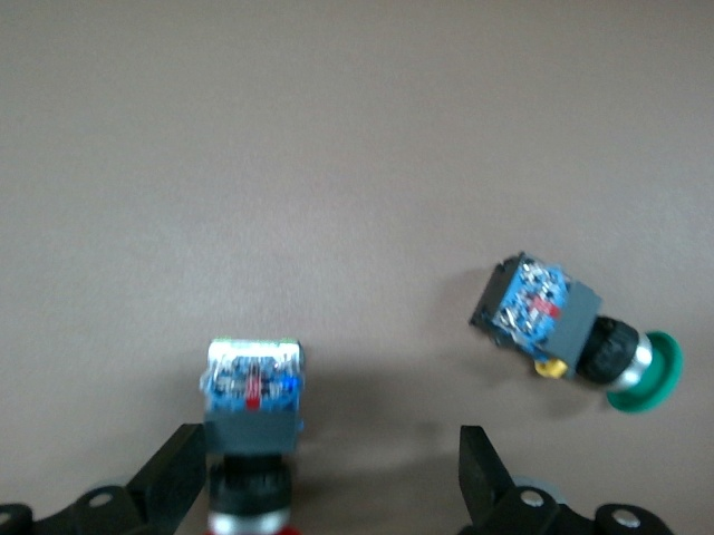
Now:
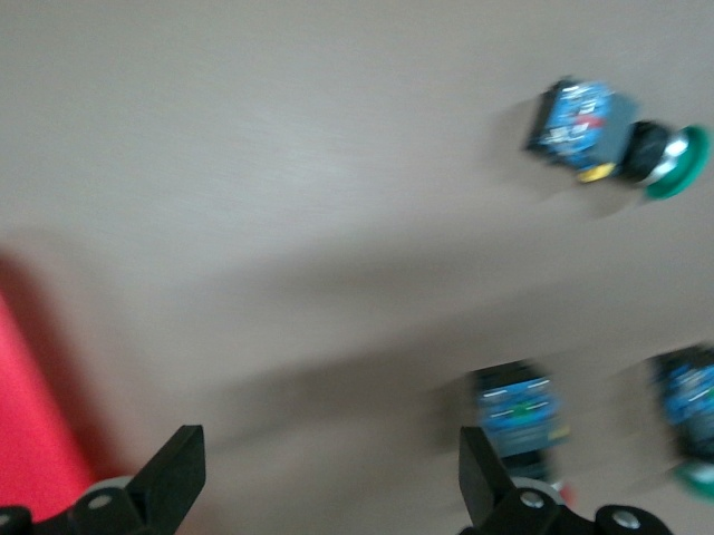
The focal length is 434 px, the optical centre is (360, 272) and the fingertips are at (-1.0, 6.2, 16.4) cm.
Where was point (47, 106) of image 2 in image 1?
out of view
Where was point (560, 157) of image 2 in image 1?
[512, 341]
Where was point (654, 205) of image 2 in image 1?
[621, 418]
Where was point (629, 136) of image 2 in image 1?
[589, 332]
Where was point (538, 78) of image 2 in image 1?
[493, 248]
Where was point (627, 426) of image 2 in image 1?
out of view
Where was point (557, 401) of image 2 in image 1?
out of view
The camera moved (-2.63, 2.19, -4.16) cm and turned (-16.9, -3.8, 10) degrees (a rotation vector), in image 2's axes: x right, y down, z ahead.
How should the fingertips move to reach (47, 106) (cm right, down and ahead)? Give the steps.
Same point in image 1: out of view, so can't triangulate
Depth by eye ~ 21.3 cm
Right of the camera ~ -15.6 cm
Down from the camera ~ -8.3 cm
Offset = (right, down, depth) - fingertips = (-15.6, -8.3, 21.3) - (-1.0, 6.2, 16.4) = (-14.6, -14.5, 4.9) cm
Is that point where the fingertips would close? no
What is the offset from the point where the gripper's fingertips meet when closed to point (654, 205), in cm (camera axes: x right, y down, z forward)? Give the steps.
Same point in image 1: (621, 418)
Lens distortion: small
Corrected for the turn = (621, 418) rotated by (16.9, 3.8, -10) degrees = (661, 239)
Disparity in y = 239 - 205 = 34 px
Pixels from centre = 239 - 272 = -33 px
Depth = (focal length * move down - pixels from centre * move ahead) / disparity = (434 * 2.19 - (-33) * (-4.16)) / 34 = (950.46 - 137.28) / 34 = 813.18 / 34 = 23.9 cm
Right of the camera ~ 16.4 cm
Down from the camera ~ -3.7 cm
Offset = (right, down, depth) - fingertips = (16.4, -3.7, 23.9) - (-1.0, 6.2, 16.4) = (17.4, -9.9, 7.5) cm
Is that point where the fingertips would close? no
